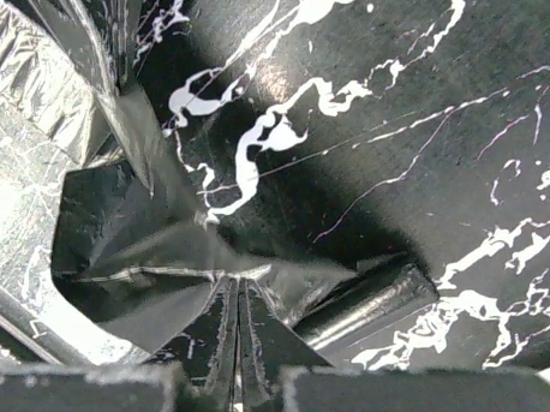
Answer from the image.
(1) Tell me how far into the scene the surface at [209, 43] sits, measured from the camera. (Unit: cm) Round it.
Solution: The surface at [209, 43] sits about 22 centimetres away.
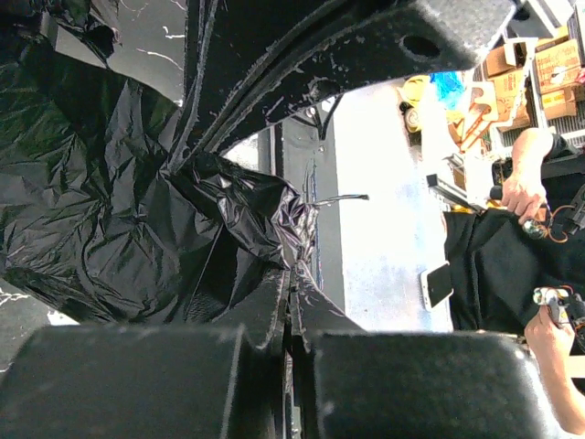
(2) Tell me how far into the scene the surface at [201, 270] sits, measured from the camera. (Unit: cm) Round it.
Solution: The surface at [201, 270] sits about 15 centimetres away.
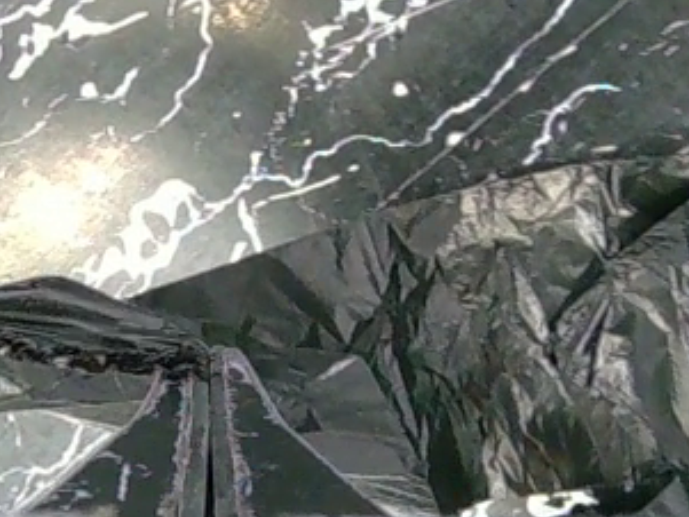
(3) Tell me how far into the scene the surface at [381, 227] sits, measured from the camera. (Unit: cm) Round it.
Solution: The surface at [381, 227] sits about 34 centimetres away.
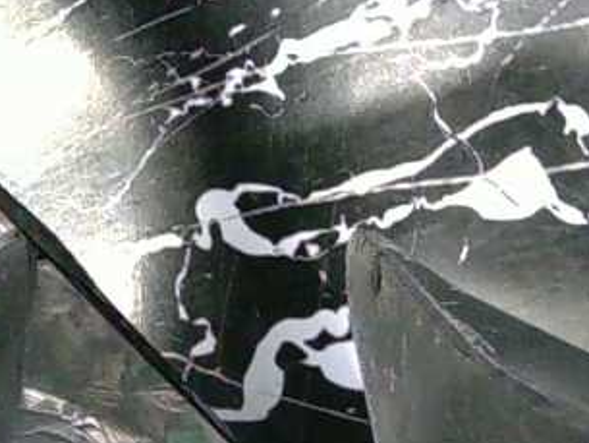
(4) Tell me how far into the scene the surface at [323, 117] sits, measured from the camera. (Unit: cm) Round it.
Solution: The surface at [323, 117] sits about 19 centimetres away.
